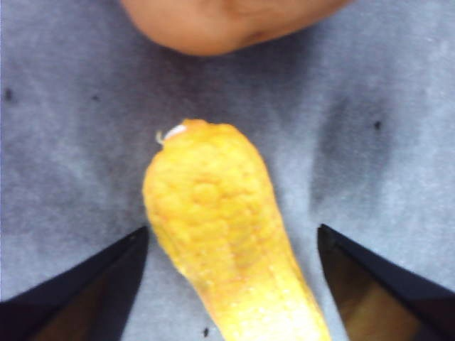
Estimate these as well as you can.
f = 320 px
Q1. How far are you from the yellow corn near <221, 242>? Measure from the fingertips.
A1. Around 3.4 centimetres.

